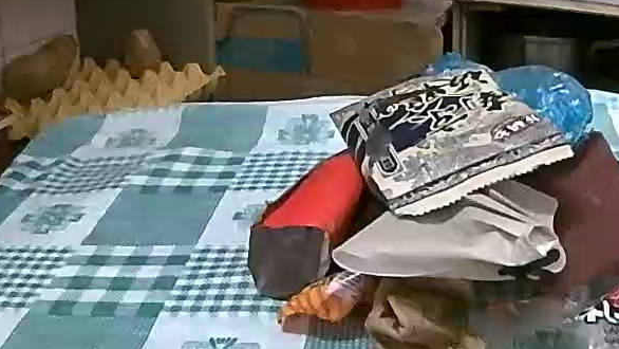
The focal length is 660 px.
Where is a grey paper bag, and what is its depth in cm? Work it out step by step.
Location: (466, 239)
Edge pixels: (340, 244), (554, 226)
Size in the image = √((554 - 340)² + (244 - 226)²) = 215 px
Actual size ≈ 9.0 cm
Depth = focal length × actual size / size in the image = 660 × 9.0 / 215 = 27.6 cm
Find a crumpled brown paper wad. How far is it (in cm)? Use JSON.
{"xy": [429, 340], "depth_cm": 27.6}
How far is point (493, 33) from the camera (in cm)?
106.7
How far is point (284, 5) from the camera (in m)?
0.945
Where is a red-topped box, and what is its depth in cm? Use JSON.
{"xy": [302, 223], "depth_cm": 30.3}
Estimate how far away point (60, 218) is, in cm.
41.1
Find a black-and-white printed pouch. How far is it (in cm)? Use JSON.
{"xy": [455, 144], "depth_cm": 30.9}
